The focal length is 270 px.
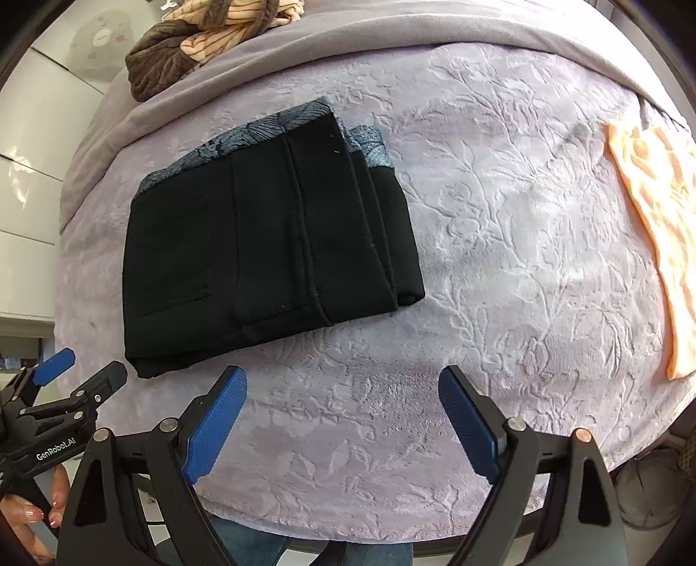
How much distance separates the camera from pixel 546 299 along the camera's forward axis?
0.179 metres

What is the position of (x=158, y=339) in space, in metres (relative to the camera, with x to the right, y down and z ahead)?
(-0.160, 0.036, 0.192)

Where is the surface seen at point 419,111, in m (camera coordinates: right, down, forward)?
(0.082, -0.198, 0.226)

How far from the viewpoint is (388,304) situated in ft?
0.523

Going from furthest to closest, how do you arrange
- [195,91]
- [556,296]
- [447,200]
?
[195,91] → [447,200] → [556,296]

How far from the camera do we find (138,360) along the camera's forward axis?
0.204 m

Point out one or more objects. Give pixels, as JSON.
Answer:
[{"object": "peach garment", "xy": [653, 227]}]

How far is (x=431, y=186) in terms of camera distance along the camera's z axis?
22.7 centimetres

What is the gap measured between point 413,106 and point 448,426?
0.313 m

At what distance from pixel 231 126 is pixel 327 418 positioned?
0.351 metres

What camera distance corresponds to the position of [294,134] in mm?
192

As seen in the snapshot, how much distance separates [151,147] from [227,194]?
0.311m

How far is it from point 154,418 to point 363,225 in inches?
13.13

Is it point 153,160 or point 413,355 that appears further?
point 153,160

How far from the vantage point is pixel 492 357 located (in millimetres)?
186

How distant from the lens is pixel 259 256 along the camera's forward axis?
18.6cm

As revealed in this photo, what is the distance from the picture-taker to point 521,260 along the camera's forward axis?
0.626 ft

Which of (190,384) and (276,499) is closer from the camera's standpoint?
(276,499)
